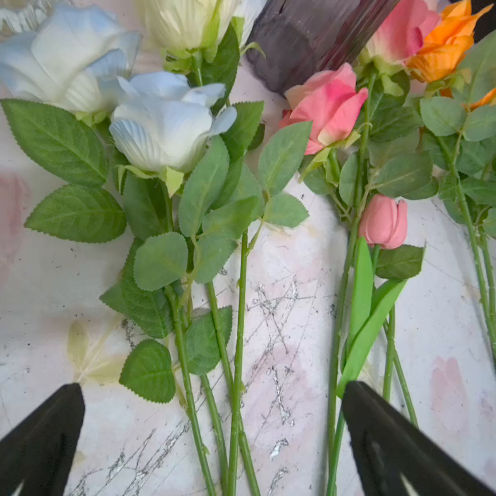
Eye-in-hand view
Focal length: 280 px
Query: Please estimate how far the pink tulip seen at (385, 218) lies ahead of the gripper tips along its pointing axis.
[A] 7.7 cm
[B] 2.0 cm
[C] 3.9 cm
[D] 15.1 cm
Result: D
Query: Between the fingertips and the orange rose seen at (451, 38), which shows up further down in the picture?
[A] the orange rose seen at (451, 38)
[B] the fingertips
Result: B
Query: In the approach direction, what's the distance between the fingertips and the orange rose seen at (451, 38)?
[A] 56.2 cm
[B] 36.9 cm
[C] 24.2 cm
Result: C
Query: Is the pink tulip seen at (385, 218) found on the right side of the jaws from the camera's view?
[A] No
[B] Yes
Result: B
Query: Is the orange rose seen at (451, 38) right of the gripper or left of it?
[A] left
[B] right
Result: B
